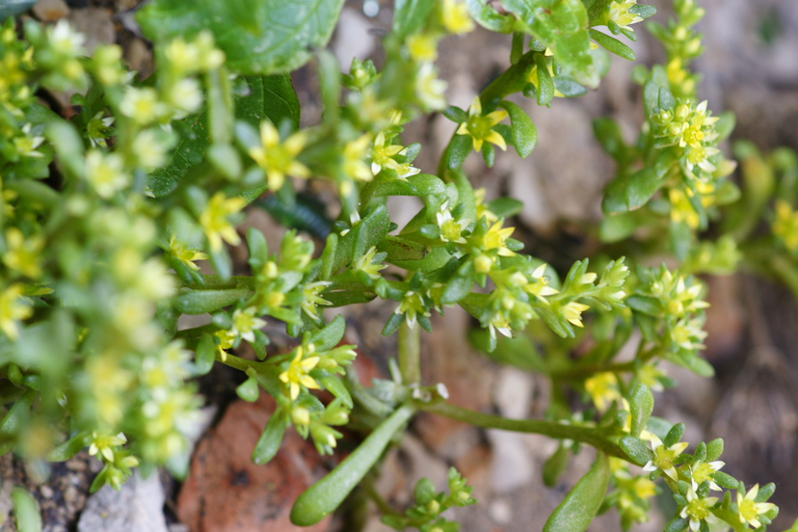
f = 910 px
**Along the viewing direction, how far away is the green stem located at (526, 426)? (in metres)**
0.117 m

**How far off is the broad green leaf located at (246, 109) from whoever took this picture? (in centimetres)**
10.9 cm

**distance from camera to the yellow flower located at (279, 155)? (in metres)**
0.083 m

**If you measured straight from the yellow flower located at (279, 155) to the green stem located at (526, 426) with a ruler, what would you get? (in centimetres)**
5.3 cm

